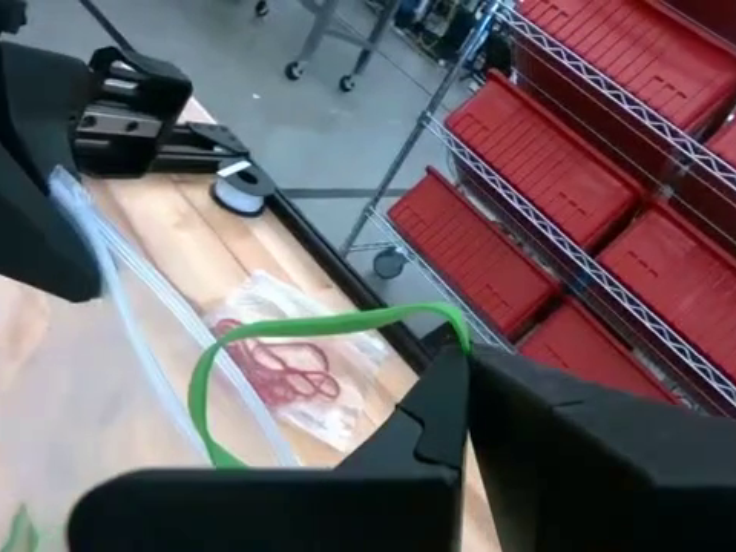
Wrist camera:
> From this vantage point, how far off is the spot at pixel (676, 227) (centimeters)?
Roughly 110.8 centimeters from the viewpoint.
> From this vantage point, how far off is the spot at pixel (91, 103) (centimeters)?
Roughly 20.7 centimeters from the viewpoint.
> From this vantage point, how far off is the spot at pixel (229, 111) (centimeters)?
Roughly 260.9 centimeters from the viewpoint.
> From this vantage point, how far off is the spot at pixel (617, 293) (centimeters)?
Roughly 112.1 centimeters from the viewpoint.
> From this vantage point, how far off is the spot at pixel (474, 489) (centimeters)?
Roughly 44.9 centimeters from the viewpoint.
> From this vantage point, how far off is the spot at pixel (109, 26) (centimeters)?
Roughly 275.4 centimeters from the viewpoint.
